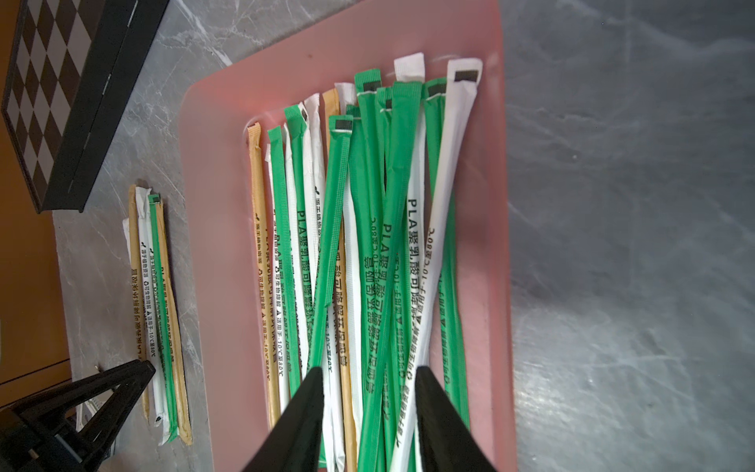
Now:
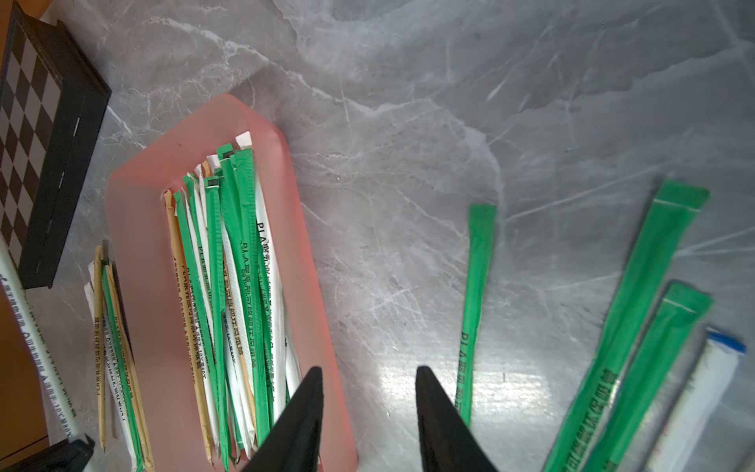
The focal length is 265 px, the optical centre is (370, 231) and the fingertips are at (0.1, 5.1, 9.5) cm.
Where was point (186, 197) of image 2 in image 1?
[289, 138]
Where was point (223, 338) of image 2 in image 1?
[322, 339]
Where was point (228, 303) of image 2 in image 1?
[335, 296]
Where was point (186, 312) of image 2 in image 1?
[265, 290]
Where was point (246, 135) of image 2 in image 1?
[416, 59]
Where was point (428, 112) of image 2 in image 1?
out of view
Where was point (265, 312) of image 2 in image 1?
[396, 324]
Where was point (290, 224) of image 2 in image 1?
[478, 213]
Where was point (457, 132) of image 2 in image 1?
out of view
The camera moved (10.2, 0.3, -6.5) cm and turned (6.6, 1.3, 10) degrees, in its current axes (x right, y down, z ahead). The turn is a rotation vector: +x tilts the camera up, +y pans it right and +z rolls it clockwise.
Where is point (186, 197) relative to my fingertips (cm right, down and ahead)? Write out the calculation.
Match in image 1: (289, 138)
Lens distortion: small
Corrected for the turn = (289, 138) rotated by (-6.6, -1.3, -10) degrees = (273, 186)
Parallax in x = 273 - 186 = 87 px
Pixels from centre = 273 - 370 = -97 px
Depth = (focal length * move right - pixels from centre * move ahead) / parallax = (265 * 10.2 - (-97) * (-6.5)) / 87 = (2703 - 630.5) / 87 = 2072.5 / 87 = 23.8 cm
Right of the camera ~ -16.5 cm
Down from the camera ~ -2.9 cm
From the fingertips = (right, down, depth) - fingertips = (-16.5, -2.9, 23.8) - (0.1, 5.1, 9.5) = (-16.6, -8.0, 14.3) cm
Between the fingers? no
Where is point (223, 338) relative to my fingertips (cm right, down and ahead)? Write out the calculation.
Match in image 1: (322, 339)
Lens distortion: small
Corrected for the turn = (322, 339) rotated by (-6.6, -1.3, -10) degrees = (336, 385)
Parallax in x = 336 - 223 = 113 px
Pixels from centre = 336 - 370 = -34 px
Depth = (focal length * move right - pixels from centre * move ahead) / parallax = (265 * 10.2 - (-34) * (-6.5)) / 113 = (2703 - 221) / 113 = 2482 / 113 = 22.0 cm
Right of the camera ~ -12.3 cm
Down from the camera ~ 8.3 cm
From the fingertips = (right, down, depth) - fingertips = (-12.3, 8.3, 22.0) - (0.1, 5.1, 9.5) = (-12.4, 3.2, 12.5) cm
Between the fingers? no
